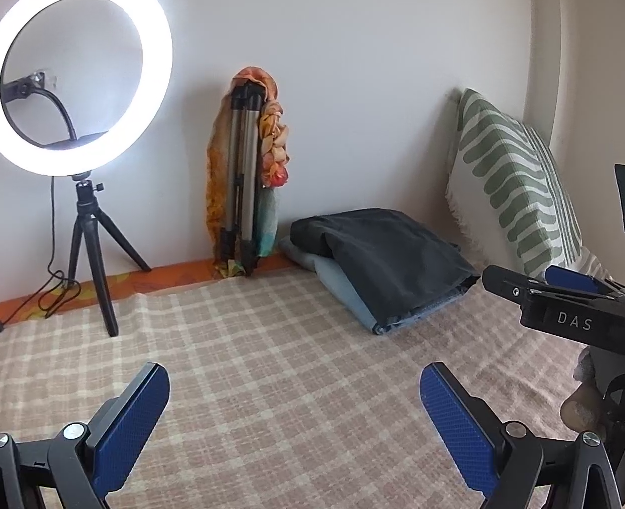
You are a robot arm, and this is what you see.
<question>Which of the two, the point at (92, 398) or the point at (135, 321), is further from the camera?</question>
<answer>the point at (135, 321)</answer>
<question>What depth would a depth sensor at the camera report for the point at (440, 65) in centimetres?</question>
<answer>56.5 centimeters</answer>
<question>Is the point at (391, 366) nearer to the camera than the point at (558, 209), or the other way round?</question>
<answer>the point at (391, 366)</answer>
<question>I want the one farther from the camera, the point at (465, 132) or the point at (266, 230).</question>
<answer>the point at (465, 132)</answer>
